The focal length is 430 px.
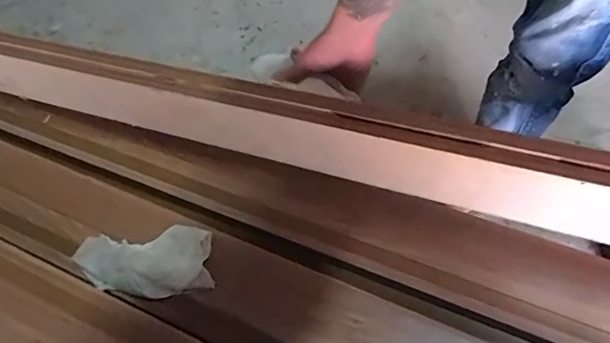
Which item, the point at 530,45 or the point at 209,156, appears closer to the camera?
the point at 530,45

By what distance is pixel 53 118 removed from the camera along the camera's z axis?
71.8 centimetres

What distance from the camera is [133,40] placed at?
1.222 metres

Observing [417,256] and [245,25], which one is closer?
[417,256]

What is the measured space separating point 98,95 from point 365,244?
1.342 feet

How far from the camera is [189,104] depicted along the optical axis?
52.6 centimetres

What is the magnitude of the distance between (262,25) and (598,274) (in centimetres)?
97.4

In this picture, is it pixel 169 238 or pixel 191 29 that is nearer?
pixel 169 238

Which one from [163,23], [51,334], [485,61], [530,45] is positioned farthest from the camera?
[163,23]

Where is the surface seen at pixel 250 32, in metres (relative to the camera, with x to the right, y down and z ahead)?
(-0.149, -0.380, 1.189)

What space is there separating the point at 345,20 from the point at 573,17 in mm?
259

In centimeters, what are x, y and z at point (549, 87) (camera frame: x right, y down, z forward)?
(32.5, -11.1, 57.6)

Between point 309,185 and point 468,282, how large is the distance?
0.816 ft

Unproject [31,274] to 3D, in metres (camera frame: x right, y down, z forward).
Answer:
(-0.326, 0.123, 0.516)

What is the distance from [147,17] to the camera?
1.257 meters

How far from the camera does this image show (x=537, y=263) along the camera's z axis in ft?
1.850

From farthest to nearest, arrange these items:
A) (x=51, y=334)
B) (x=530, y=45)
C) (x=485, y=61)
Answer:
(x=485, y=61)
(x=530, y=45)
(x=51, y=334)

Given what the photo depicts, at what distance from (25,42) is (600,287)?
31.70 inches

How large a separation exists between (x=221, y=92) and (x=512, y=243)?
0.428m

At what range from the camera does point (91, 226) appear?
1.965 ft

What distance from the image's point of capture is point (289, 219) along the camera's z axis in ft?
2.004

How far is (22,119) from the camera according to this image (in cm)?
72.8

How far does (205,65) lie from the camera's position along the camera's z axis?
116.4cm
